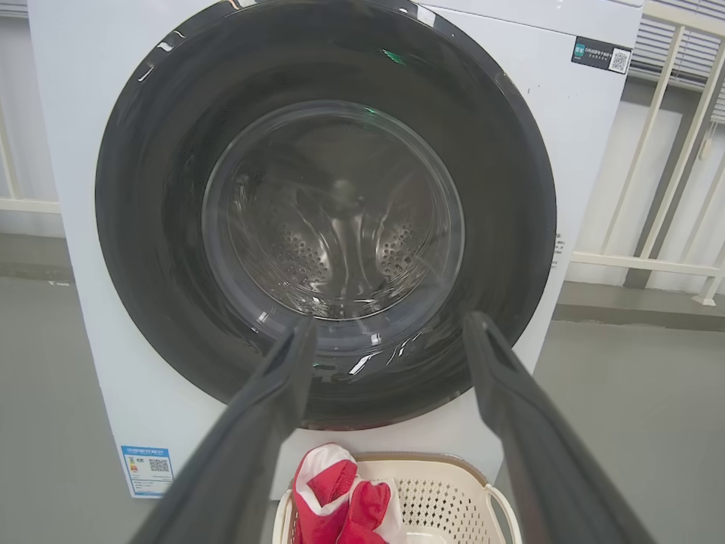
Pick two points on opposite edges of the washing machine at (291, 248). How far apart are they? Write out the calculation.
Actual size ≈ 58.7 cm
Endpoints: (69, 248), (570, 248)
Apparent size = 570 − 69 = 501 px
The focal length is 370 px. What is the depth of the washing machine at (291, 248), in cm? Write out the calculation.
Distance from the camera = focal length × actual size ÷ apparent size = 370 × 58.7 ÷ 501 = 43.4 cm
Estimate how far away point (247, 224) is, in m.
0.447
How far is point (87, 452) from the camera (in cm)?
62.1
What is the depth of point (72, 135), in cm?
35.7
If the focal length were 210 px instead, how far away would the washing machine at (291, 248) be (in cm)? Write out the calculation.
Distance from the camera = focal length × actual size ÷ apparent size = 210 × 58.7 ÷ 501 = 24.6 cm
